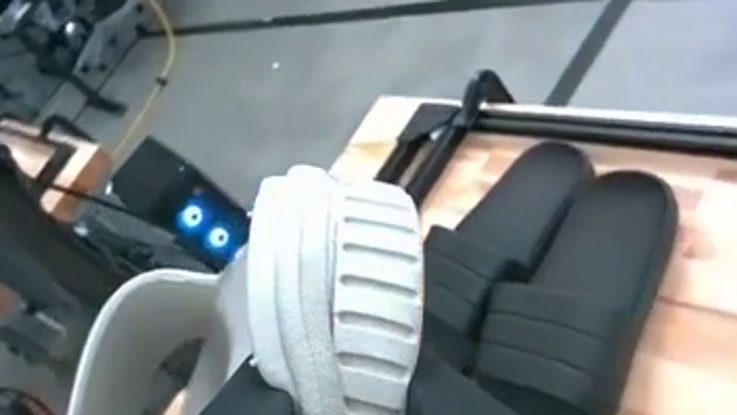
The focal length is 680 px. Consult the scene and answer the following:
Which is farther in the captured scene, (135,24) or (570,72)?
(135,24)

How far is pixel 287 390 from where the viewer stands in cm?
8.4

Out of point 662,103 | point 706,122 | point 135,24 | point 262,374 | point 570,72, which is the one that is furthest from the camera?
point 135,24

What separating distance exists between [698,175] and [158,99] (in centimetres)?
394.3

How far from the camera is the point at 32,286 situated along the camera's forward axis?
0.780ft

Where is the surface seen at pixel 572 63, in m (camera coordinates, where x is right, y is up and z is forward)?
(0.612, 0.433, 2.194)

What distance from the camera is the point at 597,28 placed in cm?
223.4

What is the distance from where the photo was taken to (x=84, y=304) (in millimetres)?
239

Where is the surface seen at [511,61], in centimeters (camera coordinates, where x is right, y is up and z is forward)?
(46.8, 48.1, 237.5)

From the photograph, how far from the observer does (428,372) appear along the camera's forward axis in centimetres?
9.1

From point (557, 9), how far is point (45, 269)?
7.825 feet

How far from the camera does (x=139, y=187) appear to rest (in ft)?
7.141

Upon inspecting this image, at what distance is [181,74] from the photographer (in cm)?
415.9

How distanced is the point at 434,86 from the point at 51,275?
2.374 m

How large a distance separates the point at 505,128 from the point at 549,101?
4.738 ft

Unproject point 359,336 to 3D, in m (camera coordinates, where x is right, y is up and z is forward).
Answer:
(-0.001, -0.017, 0.087)

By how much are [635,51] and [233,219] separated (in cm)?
130.8

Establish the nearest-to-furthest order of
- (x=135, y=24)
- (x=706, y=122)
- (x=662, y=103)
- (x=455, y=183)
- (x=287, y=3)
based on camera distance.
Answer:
(x=706, y=122) < (x=455, y=183) < (x=662, y=103) < (x=287, y=3) < (x=135, y=24)

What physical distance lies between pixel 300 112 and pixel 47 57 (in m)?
2.664

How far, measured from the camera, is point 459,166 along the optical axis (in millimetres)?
798

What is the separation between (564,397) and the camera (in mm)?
510

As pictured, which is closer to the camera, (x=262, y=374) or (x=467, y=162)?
(x=262, y=374)
